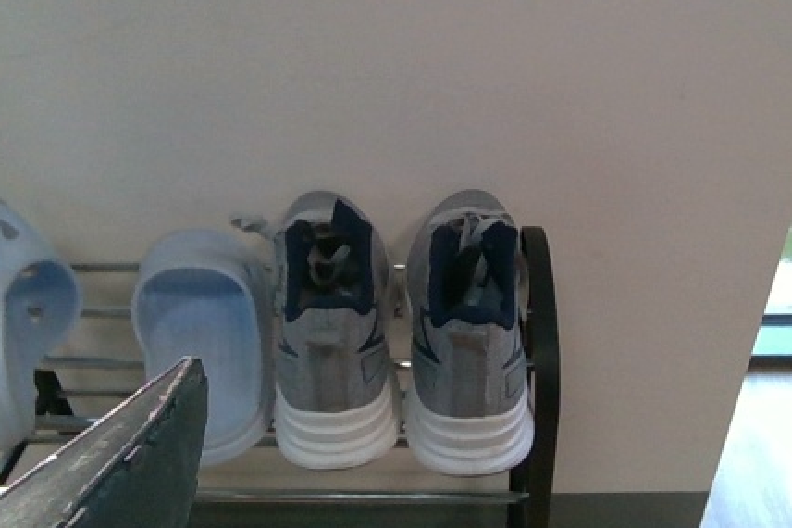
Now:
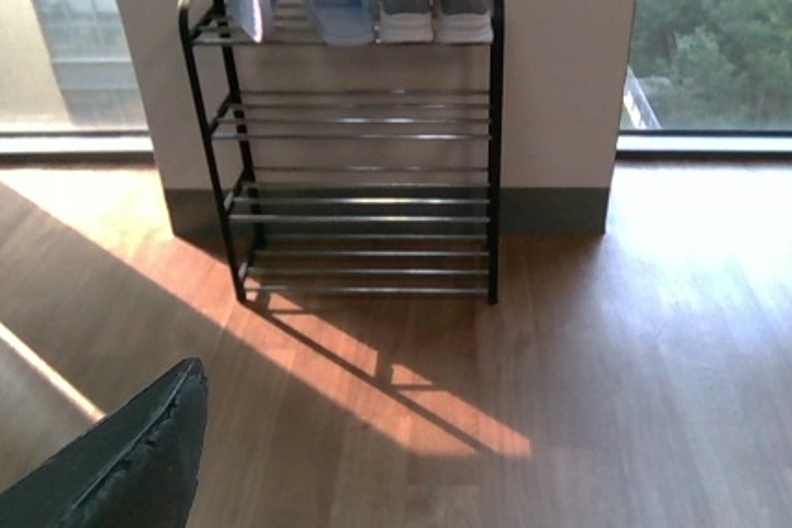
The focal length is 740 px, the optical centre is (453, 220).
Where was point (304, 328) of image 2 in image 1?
hidden
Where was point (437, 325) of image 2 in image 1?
hidden
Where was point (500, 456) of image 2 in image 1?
hidden
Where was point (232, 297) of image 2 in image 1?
hidden
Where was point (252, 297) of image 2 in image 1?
hidden
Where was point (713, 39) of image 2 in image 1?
hidden
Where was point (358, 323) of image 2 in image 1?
hidden
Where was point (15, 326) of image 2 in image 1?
hidden
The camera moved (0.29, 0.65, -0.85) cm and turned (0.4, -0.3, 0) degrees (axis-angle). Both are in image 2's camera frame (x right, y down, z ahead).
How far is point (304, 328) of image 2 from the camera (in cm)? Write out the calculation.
Same point in image 1: hidden, so can't triangulate
Depth: about 125.1 cm
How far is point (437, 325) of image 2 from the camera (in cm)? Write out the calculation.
Same point in image 1: hidden, so can't triangulate
Depth: about 125.9 cm
